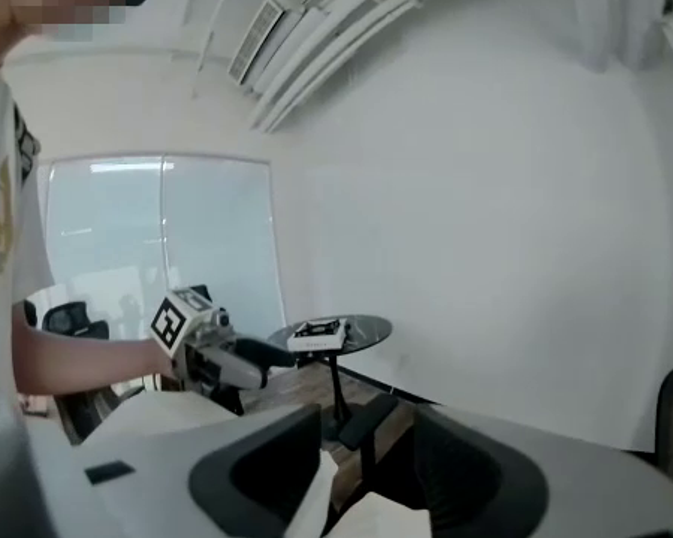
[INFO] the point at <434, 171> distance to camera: 1.29 m
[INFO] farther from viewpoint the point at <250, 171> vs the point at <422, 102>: the point at <250, 171>
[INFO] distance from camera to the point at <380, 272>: 1.72 m
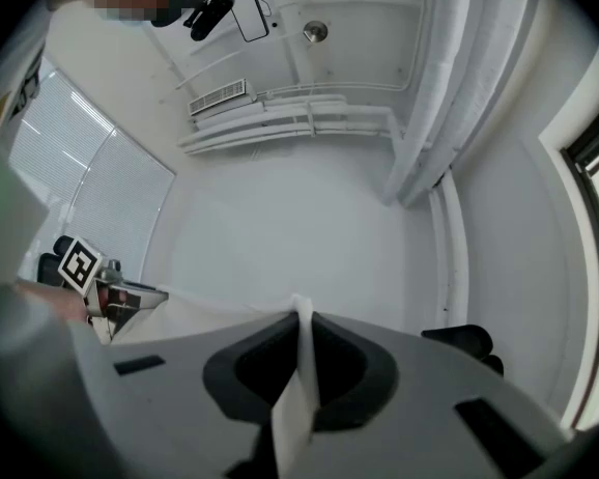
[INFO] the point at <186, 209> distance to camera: 2.04 m
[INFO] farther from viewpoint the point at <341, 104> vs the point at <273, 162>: the point at <273, 162>
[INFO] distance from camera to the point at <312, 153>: 1.80 m
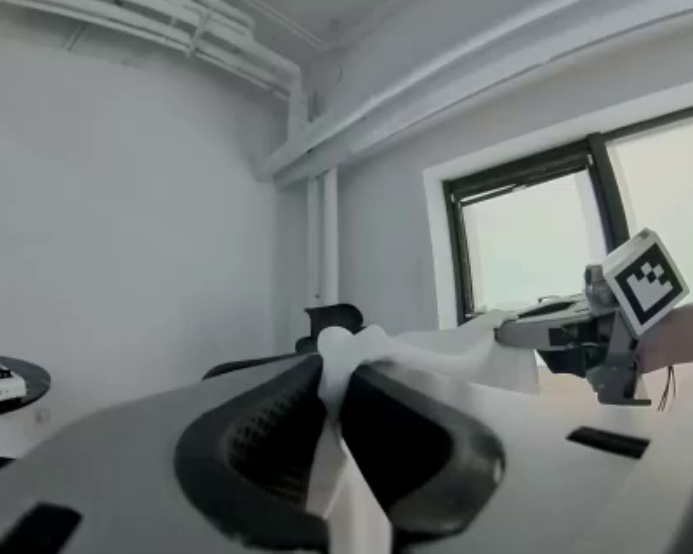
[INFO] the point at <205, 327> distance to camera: 1.65 m
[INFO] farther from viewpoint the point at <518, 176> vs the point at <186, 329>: the point at <186, 329>
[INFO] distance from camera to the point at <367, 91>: 1.08 m
